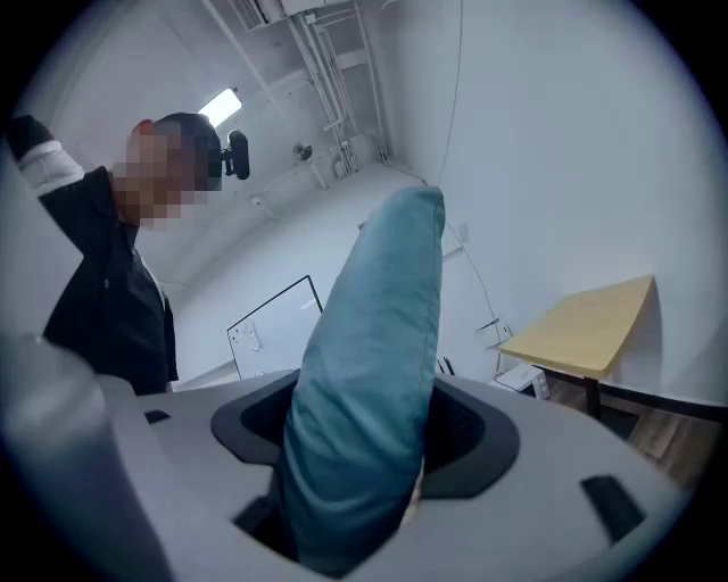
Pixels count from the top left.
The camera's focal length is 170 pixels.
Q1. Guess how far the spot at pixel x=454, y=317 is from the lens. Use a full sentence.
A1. The camera is separated from the spot at pixel x=454, y=317 by 153.2 centimeters.

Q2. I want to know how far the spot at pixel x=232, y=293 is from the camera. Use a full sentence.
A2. The camera sees the spot at pixel x=232, y=293 at a depth of 205.8 centimeters.

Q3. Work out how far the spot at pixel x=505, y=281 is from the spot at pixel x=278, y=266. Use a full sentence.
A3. The actual distance between the spot at pixel x=505, y=281 and the spot at pixel x=278, y=266 is close to 244.1 centimeters.

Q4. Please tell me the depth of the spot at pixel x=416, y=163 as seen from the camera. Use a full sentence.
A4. The distance from the camera to the spot at pixel x=416, y=163 is 168.0 centimeters.

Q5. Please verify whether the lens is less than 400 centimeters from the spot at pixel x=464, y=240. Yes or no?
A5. yes

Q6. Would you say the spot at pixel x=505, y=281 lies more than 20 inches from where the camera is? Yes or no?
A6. yes

